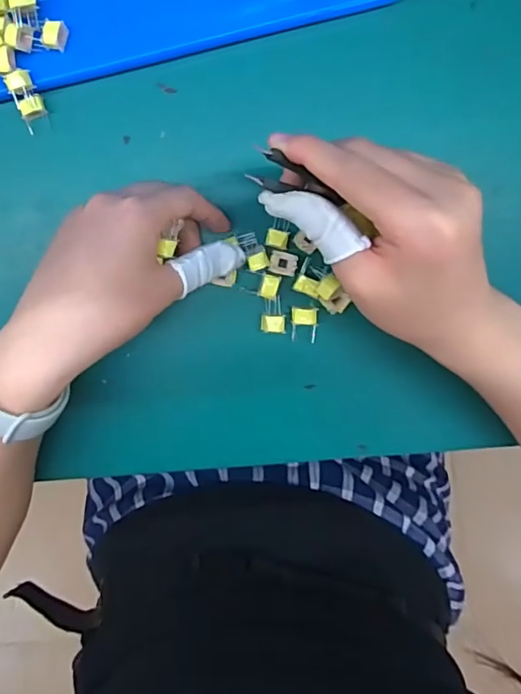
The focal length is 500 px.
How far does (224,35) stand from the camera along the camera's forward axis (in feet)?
0.98

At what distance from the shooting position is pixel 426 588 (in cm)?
47.5

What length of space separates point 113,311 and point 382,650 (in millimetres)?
343

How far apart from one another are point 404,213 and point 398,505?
33.8 cm

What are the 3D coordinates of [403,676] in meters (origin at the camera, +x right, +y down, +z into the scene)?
(0.093, 0.224, 0.450)

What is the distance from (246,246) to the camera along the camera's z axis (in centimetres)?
31.8

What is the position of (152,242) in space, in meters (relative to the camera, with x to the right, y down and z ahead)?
(-0.058, -0.058, 0.257)

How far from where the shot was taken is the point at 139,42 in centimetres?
29.2

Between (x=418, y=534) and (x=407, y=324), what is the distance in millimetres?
270

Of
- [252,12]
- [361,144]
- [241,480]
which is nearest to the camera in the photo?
[361,144]

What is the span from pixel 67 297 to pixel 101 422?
0.13 meters

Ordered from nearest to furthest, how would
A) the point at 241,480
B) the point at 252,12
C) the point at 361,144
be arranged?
the point at 361,144 < the point at 252,12 < the point at 241,480

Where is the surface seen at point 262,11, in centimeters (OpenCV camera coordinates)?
(0.3, -22.4, 29.7)

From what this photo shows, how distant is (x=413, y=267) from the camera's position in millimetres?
231

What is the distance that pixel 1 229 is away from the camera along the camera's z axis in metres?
0.31

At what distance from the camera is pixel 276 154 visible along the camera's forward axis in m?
0.23

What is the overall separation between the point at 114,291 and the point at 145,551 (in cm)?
26.8

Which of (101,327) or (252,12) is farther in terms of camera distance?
(252,12)

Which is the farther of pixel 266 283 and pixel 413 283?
pixel 266 283

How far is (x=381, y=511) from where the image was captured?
1.530 feet

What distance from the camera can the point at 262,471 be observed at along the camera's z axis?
17.65 inches

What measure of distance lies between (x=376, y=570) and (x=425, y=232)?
32.2 centimetres

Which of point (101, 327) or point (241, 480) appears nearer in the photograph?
point (101, 327)
